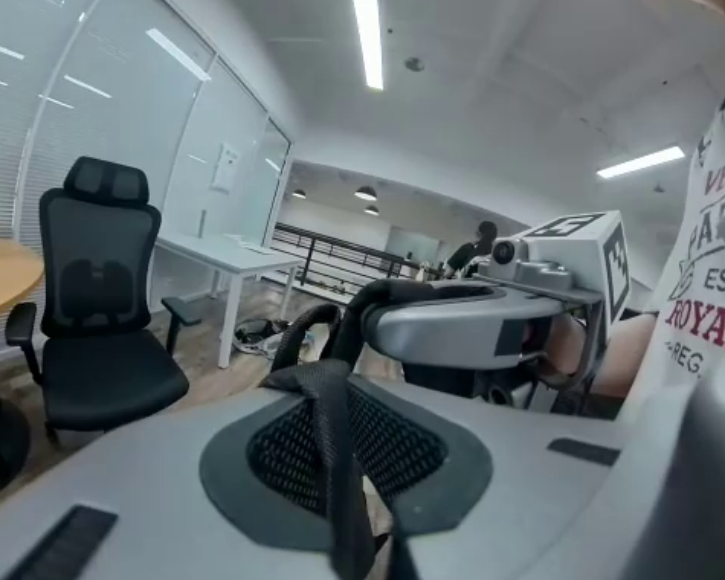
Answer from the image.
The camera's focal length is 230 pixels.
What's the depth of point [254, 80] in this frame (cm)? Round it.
I'd estimate 164 centimeters.
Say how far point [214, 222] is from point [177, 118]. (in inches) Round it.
Best guess: 43 inches.
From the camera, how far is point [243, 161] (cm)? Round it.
It's 211 centimeters away.
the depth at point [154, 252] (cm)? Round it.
It's 138 centimeters away.
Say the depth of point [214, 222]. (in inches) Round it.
Roughly 80 inches from the viewpoint.
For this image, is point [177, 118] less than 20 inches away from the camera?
no
